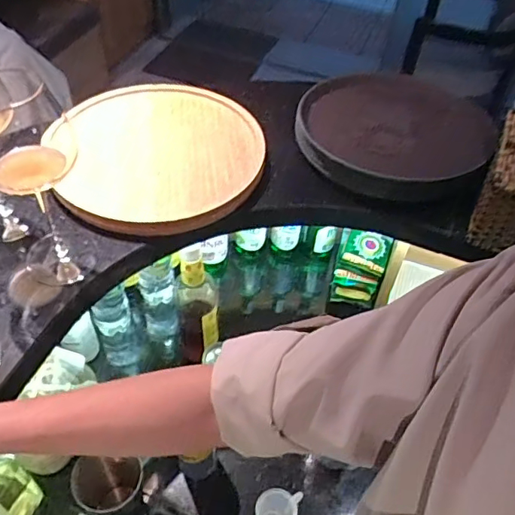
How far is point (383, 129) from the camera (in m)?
0.732
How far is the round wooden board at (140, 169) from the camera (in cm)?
70.9
